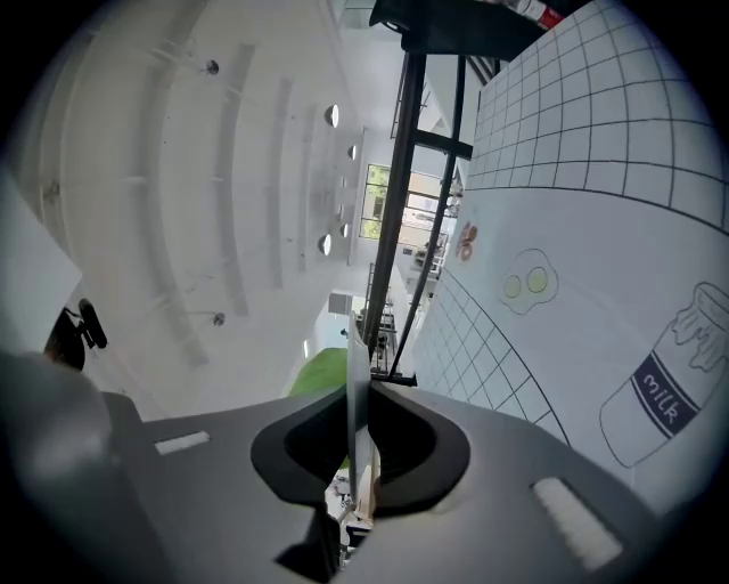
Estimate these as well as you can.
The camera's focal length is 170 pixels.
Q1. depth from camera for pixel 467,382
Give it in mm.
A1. About 390 millimeters

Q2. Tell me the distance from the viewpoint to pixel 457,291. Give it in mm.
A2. About 529 millimeters

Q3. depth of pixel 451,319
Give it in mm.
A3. About 540 millimeters

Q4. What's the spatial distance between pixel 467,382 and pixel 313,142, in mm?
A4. About 5797 millimeters

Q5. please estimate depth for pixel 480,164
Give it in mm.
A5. About 417 millimeters

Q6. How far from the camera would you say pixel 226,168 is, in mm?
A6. About 2000 millimeters

